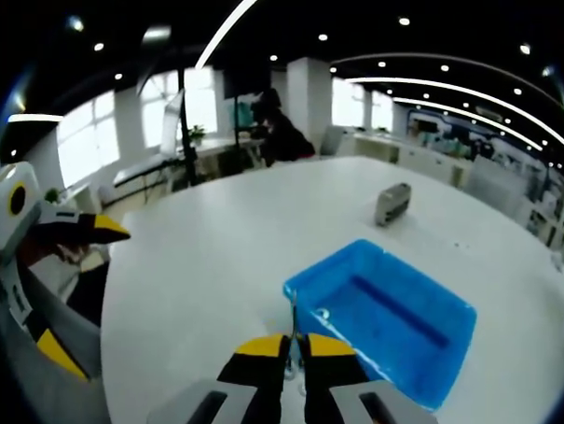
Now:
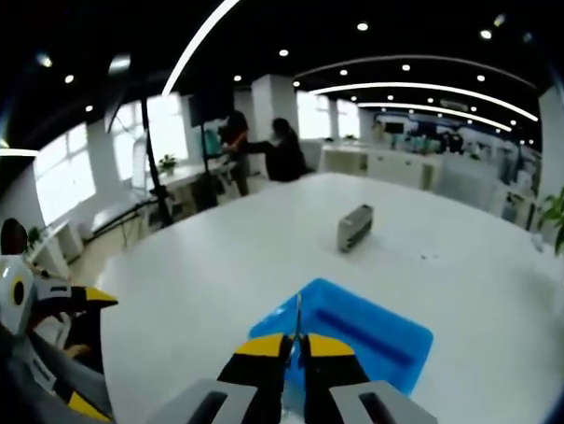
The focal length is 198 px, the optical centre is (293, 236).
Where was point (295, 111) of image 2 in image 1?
[330, 97]
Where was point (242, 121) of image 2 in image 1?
[276, 99]
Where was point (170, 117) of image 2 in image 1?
[201, 90]
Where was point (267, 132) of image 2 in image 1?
[299, 113]
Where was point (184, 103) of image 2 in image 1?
[217, 76]
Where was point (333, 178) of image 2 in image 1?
[367, 161]
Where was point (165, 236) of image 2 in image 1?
[189, 195]
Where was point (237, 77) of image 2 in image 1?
[273, 57]
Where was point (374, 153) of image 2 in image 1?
[406, 147]
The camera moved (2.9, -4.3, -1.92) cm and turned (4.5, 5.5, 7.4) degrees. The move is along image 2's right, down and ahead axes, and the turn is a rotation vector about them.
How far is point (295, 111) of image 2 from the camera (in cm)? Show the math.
Same point in image 1: (330, 97)
Lens distortion: too large to triangulate
Depth by eye ~ 351.2 cm
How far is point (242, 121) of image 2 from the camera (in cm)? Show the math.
Same point in image 1: (276, 99)
Lens distortion: too large to triangulate
Depth by eye ~ 202.6 cm
